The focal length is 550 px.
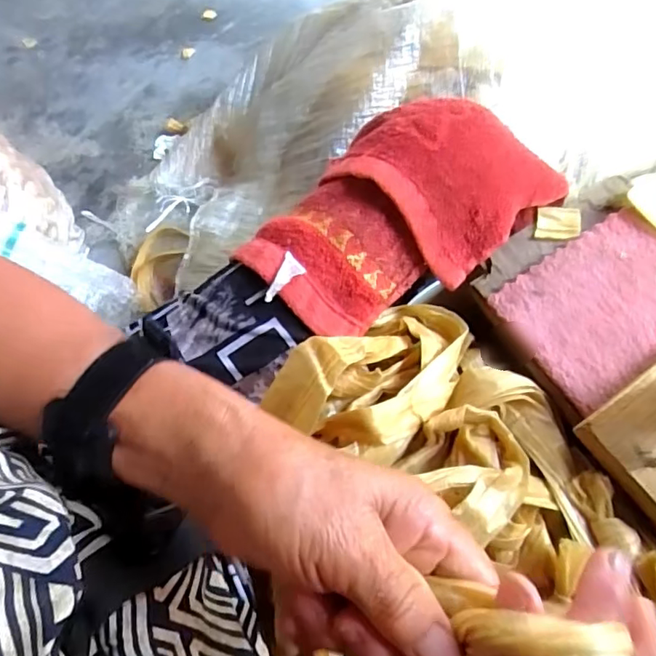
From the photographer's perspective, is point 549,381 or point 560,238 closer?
point 549,381

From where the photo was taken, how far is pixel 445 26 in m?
0.629

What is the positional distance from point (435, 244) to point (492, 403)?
11.1 cm

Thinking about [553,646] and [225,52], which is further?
[225,52]

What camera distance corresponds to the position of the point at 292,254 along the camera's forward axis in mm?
367

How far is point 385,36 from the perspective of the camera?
63.7 cm

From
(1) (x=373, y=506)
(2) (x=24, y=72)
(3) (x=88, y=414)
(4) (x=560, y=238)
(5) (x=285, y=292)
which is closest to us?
(1) (x=373, y=506)

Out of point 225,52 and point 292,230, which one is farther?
point 225,52

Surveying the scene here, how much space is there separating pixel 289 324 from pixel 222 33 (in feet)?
2.512

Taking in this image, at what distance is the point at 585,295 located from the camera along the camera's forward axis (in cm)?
38.5

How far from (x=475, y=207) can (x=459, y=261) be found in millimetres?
37

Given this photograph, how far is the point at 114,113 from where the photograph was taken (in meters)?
0.855

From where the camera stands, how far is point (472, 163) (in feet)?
1.163

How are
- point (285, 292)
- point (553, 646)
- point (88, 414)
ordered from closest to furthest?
point (553, 646) → point (88, 414) → point (285, 292)

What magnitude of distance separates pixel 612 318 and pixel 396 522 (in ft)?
0.834

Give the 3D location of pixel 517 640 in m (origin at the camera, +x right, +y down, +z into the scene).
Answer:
(0.060, 0.098, 0.173)

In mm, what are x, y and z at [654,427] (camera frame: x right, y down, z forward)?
(198, 60, 334)

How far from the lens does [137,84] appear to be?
34.80 inches

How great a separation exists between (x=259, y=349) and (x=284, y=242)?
74 millimetres

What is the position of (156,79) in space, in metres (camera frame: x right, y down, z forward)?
(-0.279, -0.404, 0.896)

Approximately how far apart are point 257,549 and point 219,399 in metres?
0.058

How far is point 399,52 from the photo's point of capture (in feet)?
2.088

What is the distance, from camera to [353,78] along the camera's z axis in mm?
656
